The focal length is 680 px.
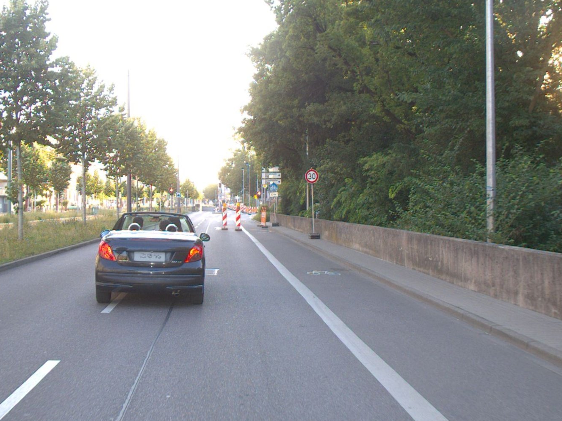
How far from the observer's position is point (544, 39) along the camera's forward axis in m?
17.2

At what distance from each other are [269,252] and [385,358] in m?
15.5

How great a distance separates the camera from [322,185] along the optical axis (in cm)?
3225

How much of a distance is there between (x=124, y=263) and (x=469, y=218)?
7.10 m

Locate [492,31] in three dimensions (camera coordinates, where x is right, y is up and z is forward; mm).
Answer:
(3937, 3186, 12968)

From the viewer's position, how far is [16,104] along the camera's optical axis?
65.1 ft

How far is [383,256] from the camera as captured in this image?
18.7 metres

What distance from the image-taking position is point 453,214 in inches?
582

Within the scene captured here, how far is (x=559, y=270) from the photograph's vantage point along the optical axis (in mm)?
9132

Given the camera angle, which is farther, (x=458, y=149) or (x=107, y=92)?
(x=107, y=92)

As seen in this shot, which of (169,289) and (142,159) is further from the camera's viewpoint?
(142,159)

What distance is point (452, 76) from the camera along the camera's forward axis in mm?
15707

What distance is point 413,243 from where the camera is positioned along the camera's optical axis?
51.6ft

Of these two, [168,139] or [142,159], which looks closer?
[142,159]

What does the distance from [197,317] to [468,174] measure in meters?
8.41

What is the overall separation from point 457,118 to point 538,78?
6.35ft

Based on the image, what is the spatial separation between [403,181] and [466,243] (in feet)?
20.2

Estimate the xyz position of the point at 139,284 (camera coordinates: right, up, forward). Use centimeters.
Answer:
(-201, -99, 961)

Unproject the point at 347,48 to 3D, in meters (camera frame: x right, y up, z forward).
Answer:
(2.18, 5.12, 22.72)

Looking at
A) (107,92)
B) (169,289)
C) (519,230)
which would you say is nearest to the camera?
(169,289)

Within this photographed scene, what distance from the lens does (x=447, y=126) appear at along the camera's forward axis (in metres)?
16.0

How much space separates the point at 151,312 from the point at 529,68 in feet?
33.6

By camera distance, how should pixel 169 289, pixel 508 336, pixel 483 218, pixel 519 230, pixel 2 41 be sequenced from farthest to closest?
pixel 2 41 → pixel 483 218 → pixel 519 230 → pixel 169 289 → pixel 508 336
